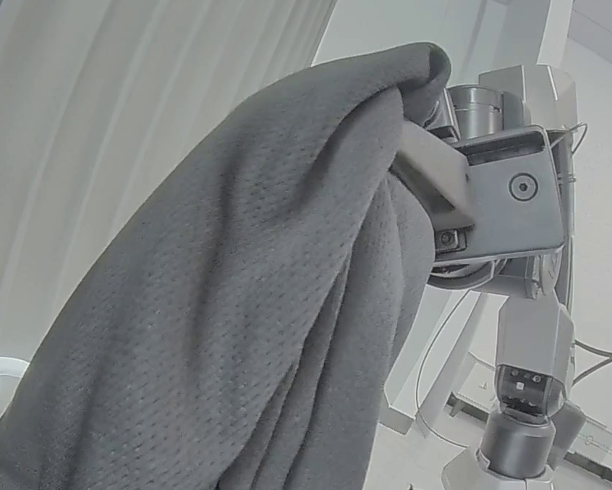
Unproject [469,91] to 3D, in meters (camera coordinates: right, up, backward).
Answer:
(0.109, 0.101, -0.241)

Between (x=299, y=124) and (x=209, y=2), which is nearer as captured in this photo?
(x=299, y=124)

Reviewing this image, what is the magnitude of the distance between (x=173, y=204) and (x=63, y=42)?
835 millimetres

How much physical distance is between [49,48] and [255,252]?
84.3 cm

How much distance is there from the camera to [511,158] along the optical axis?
0.492ft

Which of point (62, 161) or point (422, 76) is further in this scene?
point (62, 161)

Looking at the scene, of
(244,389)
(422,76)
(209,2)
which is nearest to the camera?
(244,389)

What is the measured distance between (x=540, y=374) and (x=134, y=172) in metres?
1.07

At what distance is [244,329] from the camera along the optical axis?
2.68 inches

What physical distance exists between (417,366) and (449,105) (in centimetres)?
169.6

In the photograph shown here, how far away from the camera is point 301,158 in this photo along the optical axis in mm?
76

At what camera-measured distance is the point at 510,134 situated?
0.15m

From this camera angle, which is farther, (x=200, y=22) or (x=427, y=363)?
(x=427, y=363)

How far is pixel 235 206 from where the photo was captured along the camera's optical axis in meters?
0.07

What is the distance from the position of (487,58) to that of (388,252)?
3.13 metres

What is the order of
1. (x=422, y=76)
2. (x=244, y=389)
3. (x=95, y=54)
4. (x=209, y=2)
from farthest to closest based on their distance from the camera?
(x=209, y=2) > (x=95, y=54) > (x=422, y=76) > (x=244, y=389)

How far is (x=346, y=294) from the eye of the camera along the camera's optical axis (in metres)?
0.09

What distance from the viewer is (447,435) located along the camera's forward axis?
193.5cm

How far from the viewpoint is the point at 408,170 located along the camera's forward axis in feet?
0.36

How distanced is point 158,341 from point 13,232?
83.5 centimetres

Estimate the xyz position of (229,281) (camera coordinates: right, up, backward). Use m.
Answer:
(-0.014, -0.007, -0.070)

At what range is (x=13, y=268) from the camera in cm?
66.6

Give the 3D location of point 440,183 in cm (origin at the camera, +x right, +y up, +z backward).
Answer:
(4.3, 2.0, -12.1)
